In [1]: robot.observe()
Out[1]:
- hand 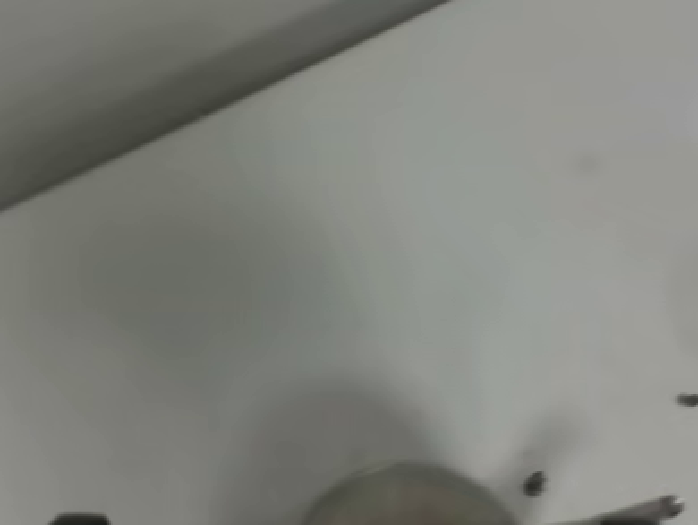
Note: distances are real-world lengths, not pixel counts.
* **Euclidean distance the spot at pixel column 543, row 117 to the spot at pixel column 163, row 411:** 199 mm
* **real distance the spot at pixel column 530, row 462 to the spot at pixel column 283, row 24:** 235 mm
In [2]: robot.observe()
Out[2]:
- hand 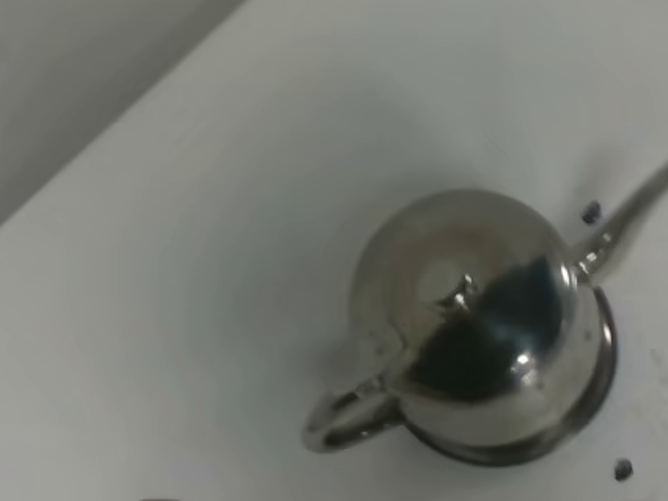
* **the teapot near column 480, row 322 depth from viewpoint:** 287 mm
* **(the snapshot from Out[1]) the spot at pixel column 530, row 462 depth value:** 408 mm
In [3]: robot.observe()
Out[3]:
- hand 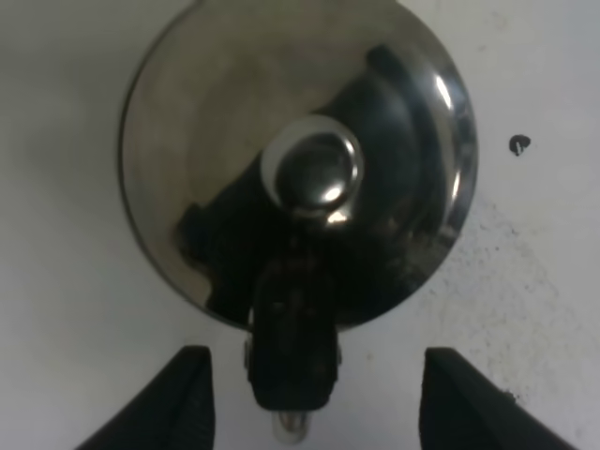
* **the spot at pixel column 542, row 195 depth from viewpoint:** 212 mm
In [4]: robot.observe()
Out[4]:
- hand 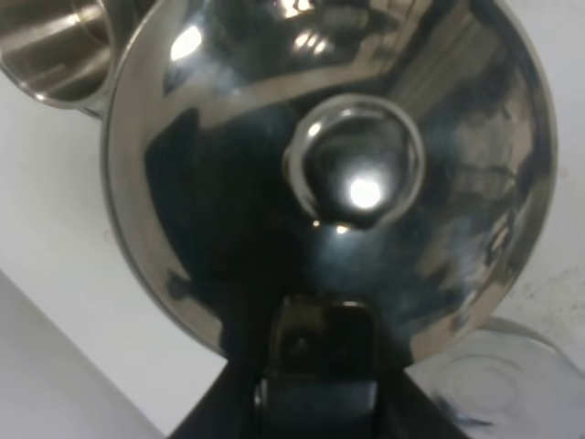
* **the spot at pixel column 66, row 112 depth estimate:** 268 mm
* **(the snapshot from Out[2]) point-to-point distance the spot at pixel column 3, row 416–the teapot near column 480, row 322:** 254 mm
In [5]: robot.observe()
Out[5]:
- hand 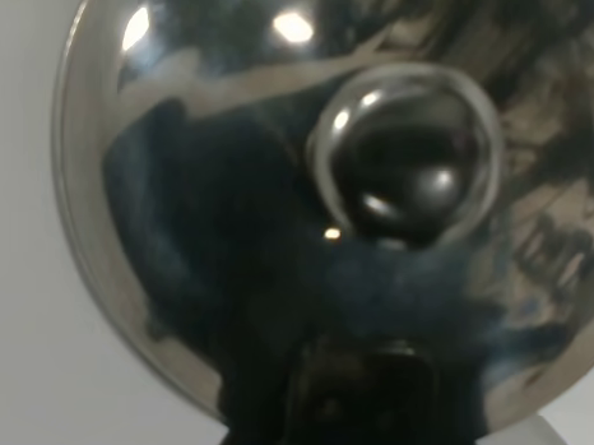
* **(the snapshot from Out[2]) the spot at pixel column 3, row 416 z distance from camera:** 441 mm
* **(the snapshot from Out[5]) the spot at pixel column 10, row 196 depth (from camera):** 335 mm
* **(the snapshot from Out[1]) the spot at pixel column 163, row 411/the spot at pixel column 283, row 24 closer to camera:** the spot at pixel column 163, row 411
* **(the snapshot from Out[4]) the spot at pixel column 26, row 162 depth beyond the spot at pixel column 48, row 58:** 89 mm
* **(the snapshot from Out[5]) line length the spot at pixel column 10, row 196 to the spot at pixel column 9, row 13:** 75 mm
